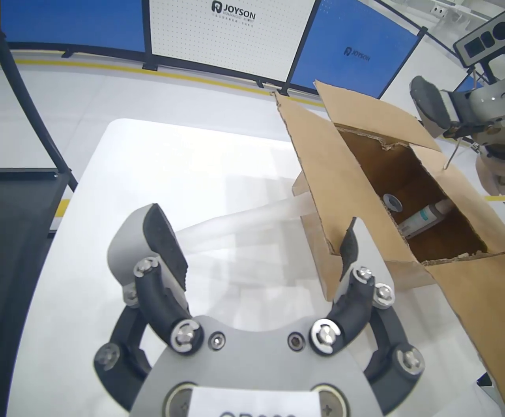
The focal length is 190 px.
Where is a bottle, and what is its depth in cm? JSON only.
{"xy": [432, 215], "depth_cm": 35.5}
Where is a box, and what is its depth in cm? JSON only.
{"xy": [374, 149], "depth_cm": 35.5}
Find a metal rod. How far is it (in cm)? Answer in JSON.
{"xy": [423, 30], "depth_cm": 189.0}
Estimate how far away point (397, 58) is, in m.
2.107
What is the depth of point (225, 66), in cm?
206.8
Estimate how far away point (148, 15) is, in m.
1.578
